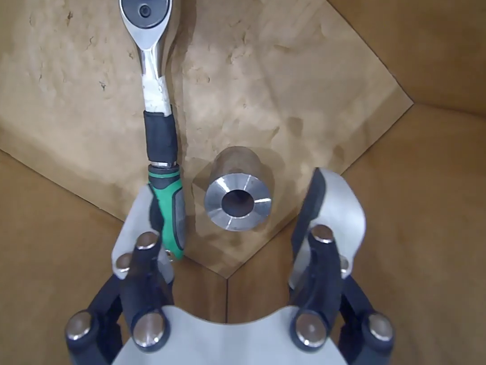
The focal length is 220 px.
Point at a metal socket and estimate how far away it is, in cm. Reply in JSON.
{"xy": [237, 197], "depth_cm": 13.1}
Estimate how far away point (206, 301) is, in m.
0.184
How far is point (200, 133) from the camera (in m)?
0.157
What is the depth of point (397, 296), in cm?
9.0
